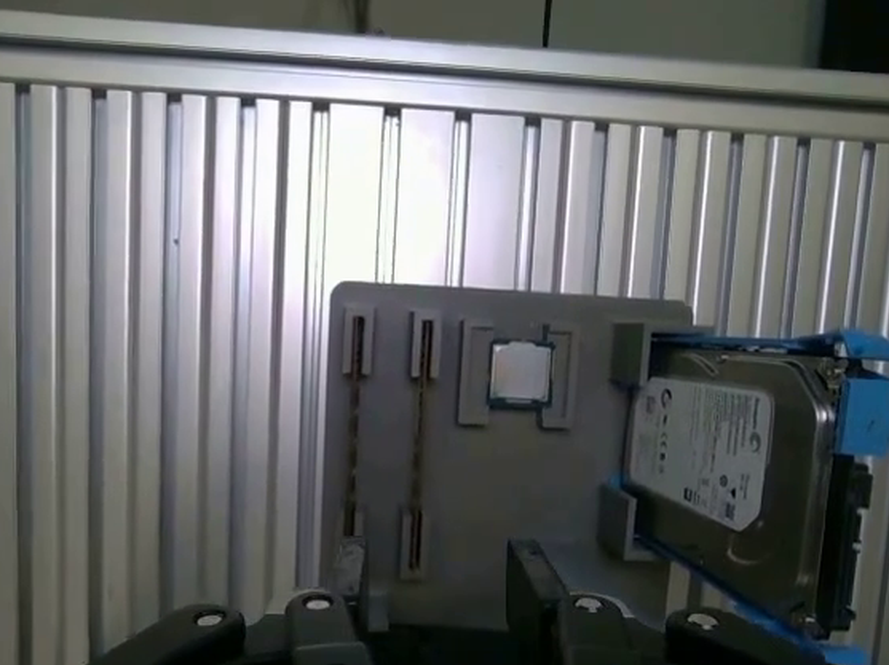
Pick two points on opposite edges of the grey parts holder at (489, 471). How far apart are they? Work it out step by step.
True size ≈ 16.7 cm
Opposite edges: (326, 449), (619, 467)
Size in pixels = √((619 - 326)² + (467 - 449)²) = 294 px
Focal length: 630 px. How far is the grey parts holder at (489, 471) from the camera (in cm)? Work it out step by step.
Depth = focal length × true size / size in pixels = 630 × 16.7 / 294 = 35.8 cm
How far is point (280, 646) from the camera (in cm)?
10.9
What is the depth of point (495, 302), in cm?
34.8
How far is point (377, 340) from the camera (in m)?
0.344
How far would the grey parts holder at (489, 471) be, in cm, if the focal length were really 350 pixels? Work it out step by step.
Depth = focal length × true size / size in pixels = 350 × 16.7 / 294 = 19.9 cm
